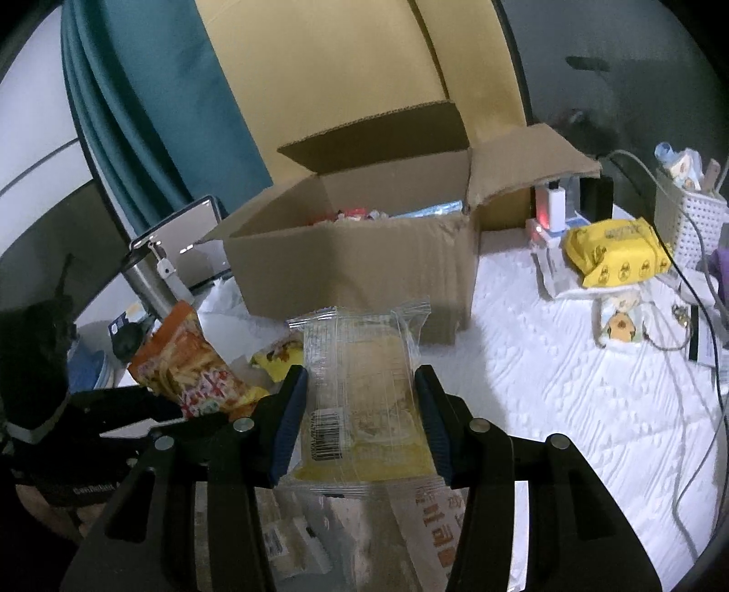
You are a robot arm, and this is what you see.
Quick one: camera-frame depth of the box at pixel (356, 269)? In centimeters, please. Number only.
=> 23.7
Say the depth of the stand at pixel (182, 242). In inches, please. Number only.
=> 19.5
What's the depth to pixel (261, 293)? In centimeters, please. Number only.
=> 31.4
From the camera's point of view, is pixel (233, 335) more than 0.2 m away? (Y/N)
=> Y
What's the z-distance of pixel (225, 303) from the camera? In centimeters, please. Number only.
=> 44.2
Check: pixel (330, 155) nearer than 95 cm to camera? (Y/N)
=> Y
